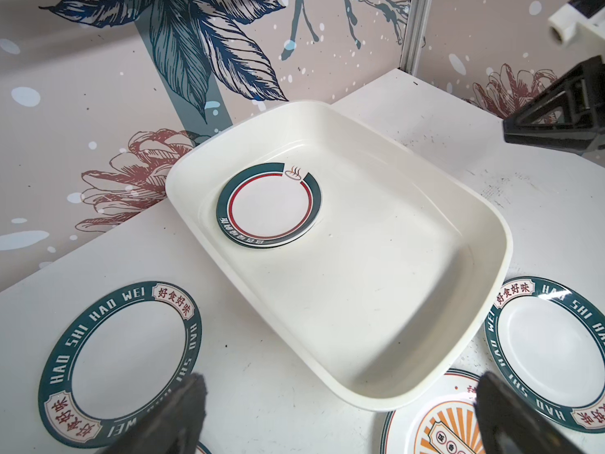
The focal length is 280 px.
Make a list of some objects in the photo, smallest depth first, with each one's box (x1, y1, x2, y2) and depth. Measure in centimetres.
green rimmed white plate: [38, 281, 202, 448]; 35.2 cm
white plastic bin: [166, 101, 512, 411]; 43.8 cm
green rimmed white plate: [216, 163, 322, 248]; 49.0 cm

